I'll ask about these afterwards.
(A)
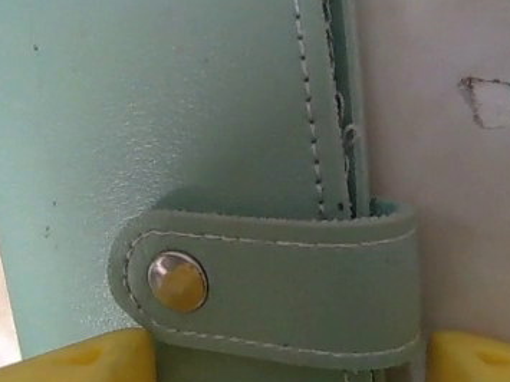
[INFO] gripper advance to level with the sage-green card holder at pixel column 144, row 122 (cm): 1.4
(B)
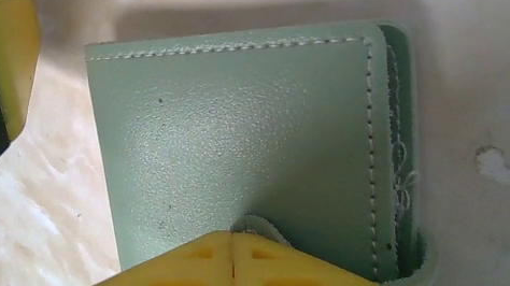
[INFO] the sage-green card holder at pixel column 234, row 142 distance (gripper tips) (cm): 2.5
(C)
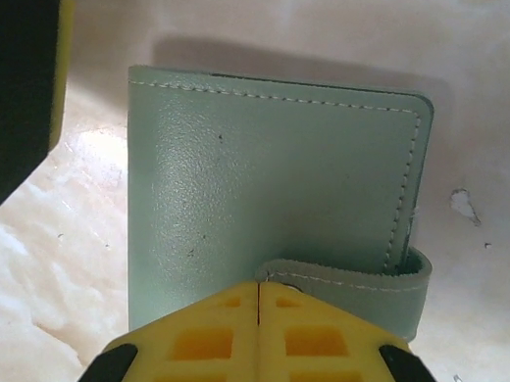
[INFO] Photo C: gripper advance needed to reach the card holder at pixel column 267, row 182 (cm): 1.6
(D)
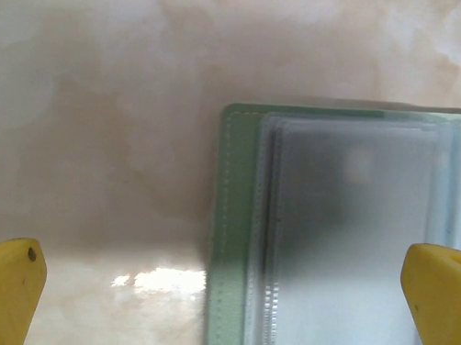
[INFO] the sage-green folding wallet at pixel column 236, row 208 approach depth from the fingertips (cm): 3.0
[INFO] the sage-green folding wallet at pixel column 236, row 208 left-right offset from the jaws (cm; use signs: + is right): +0.4
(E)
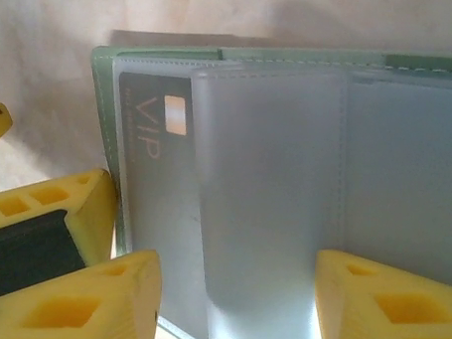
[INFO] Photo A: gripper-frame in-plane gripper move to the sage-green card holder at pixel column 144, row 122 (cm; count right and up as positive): (-2.3, +3.6)
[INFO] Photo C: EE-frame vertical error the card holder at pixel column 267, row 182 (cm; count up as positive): +2.4
